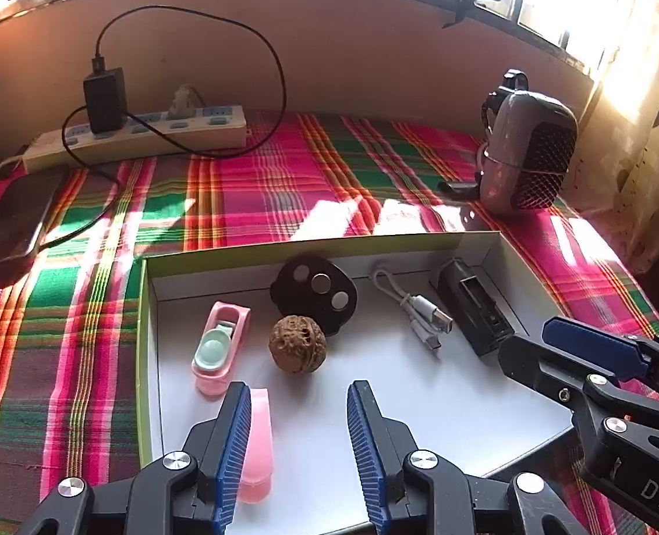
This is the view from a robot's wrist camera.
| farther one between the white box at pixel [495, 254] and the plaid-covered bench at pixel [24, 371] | The white box. |
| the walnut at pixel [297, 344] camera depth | 6.3 inches. |
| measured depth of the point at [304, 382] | 6.8 inches. |
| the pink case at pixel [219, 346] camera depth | 6.0 inches. |
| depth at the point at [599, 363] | 5.0 inches. |
